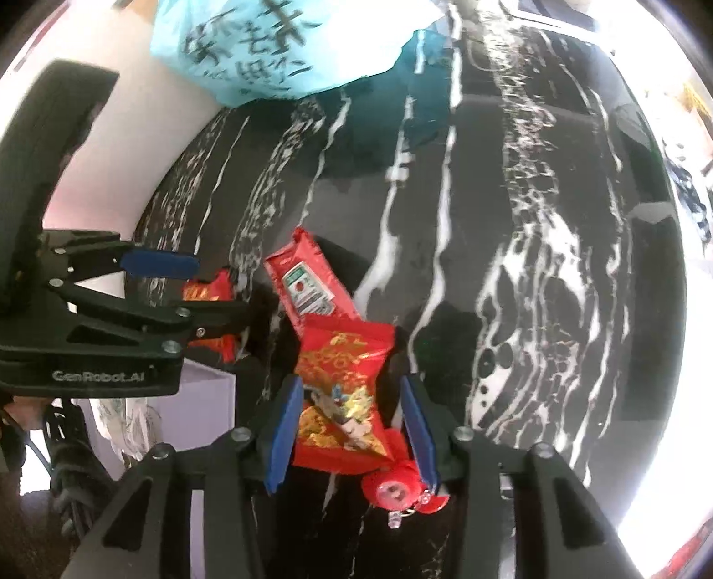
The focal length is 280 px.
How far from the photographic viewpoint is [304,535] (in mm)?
132

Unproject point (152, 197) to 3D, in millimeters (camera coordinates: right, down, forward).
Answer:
(-242, -113, 257)

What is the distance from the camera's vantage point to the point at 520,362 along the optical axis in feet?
0.358

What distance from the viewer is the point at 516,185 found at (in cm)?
12.0

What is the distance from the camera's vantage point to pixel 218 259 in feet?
0.630

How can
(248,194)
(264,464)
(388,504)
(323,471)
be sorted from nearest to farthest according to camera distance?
(264,464) → (388,504) → (323,471) → (248,194)

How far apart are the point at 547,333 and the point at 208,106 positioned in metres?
0.348

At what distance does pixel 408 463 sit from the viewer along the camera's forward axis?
0.108 m

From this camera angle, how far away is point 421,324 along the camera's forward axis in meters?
0.130

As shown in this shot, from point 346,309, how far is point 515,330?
8.2 centimetres

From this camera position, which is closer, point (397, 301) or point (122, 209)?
point (397, 301)

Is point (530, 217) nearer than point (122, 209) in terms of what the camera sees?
Yes

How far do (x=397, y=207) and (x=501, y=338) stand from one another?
0.083 metres

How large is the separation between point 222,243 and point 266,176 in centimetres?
6.0

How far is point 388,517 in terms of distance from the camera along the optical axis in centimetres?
11.8

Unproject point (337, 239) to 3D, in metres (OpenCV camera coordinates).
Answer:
(-0.011, -0.027, 0.153)

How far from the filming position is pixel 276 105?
0.202 m

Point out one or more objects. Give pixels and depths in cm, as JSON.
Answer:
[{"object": "ketchup sachet", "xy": [307, 287], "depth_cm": 14.6}, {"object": "red gold-printed packet", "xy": [342, 387], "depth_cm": 12.1}]
